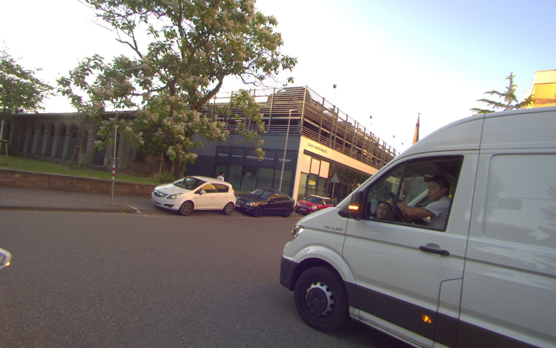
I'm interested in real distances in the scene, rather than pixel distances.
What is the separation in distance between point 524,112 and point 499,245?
3.73 feet

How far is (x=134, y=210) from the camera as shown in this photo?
10.3 m

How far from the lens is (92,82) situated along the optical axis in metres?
11.0

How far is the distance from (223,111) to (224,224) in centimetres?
851

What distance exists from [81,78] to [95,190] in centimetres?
434

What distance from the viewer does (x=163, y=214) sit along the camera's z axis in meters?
11.0

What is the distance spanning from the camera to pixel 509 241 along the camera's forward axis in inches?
91.8

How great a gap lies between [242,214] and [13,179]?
8.94m

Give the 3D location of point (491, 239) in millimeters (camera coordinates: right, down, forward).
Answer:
(1790, 472, 2409)

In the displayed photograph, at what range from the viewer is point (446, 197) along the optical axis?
304 centimetres

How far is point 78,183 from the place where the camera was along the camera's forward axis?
11650mm

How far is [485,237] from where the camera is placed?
2430 millimetres

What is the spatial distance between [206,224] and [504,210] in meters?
8.83

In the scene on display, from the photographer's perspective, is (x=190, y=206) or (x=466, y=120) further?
(x=190, y=206)

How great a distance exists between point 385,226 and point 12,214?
894 centimetres

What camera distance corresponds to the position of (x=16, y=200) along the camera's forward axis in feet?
28.1

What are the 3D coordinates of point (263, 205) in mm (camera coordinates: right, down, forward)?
(-815, 1175, 14924)

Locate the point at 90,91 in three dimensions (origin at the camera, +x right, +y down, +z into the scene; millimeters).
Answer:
(-6732, -3096, 10183)

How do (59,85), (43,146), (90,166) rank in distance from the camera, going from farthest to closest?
(43,146) → (90,166) → (59,85)

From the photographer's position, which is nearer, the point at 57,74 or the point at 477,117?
the point at 477,117

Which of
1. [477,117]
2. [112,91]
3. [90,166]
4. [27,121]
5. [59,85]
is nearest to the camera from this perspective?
[477,117]

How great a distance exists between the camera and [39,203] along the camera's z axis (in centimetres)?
873

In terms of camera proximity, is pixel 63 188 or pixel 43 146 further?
pixel 43 146
